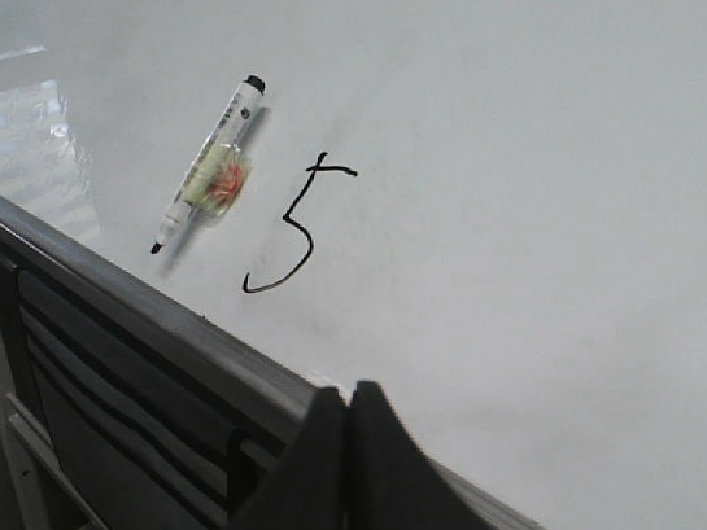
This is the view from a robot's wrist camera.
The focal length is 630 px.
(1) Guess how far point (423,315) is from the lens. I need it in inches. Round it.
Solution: 12 inches
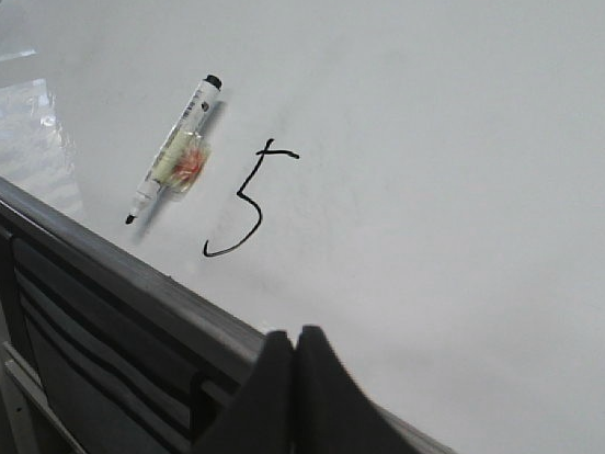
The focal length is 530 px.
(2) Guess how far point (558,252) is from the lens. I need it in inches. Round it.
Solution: 10 inches
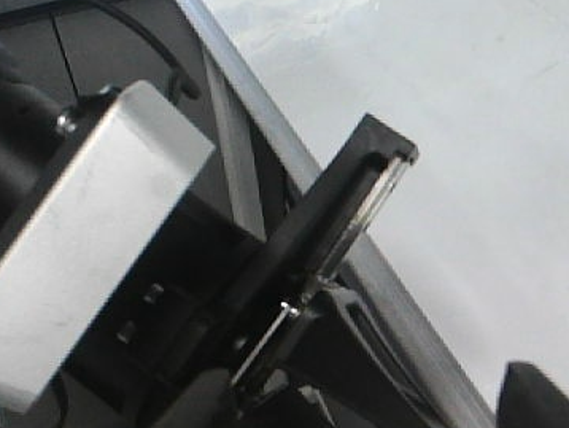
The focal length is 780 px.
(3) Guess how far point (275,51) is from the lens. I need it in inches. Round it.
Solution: 22 inches
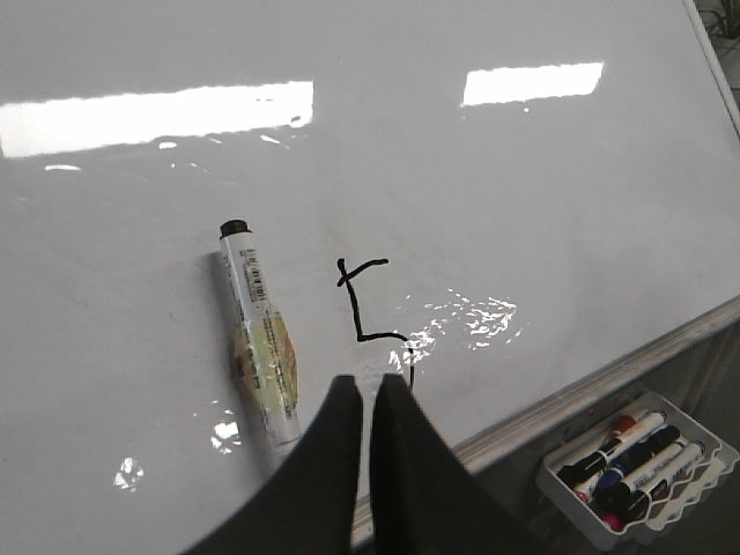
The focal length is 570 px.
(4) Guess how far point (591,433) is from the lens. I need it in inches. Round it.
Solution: 23 inches
